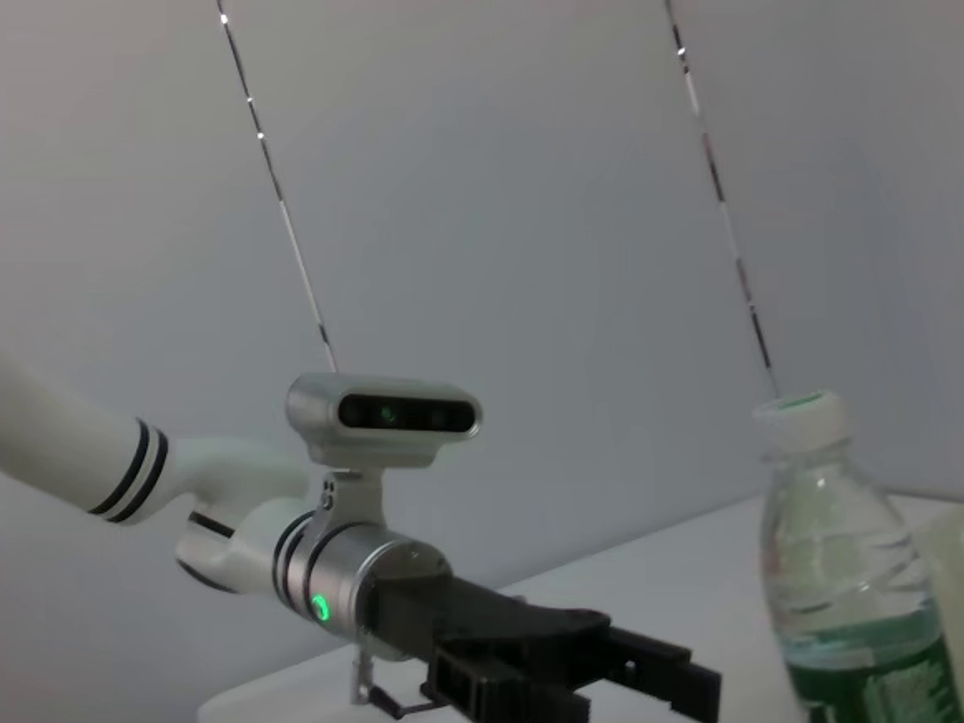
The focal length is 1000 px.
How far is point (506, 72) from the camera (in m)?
0.94
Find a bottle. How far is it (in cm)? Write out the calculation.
Position in the image: (848, 589)
Opposite edges: (775, 626), (928, 581)
Size in pixels = √((928 - 775)² + (626 - 581)²) = 159 px
Physical size ≈ 5.8 cm
Distance = focal length · physical size / size in pixels = 1000 · 5.8 / 159 = 36.5 cm
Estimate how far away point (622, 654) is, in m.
0.40
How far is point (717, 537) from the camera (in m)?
0.91
